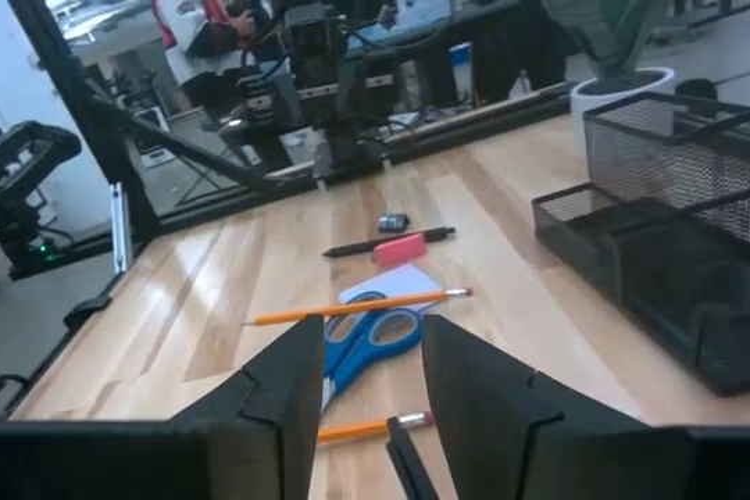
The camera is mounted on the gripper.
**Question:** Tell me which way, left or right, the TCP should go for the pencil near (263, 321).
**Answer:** left

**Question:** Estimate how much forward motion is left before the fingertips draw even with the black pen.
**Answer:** 13.5 inches

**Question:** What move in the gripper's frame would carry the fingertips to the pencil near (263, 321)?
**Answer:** left: 2.7 inches, then down: 5.2 inches, then forward: 9.4 inches

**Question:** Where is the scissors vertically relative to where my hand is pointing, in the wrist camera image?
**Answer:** down: 5.1 inches

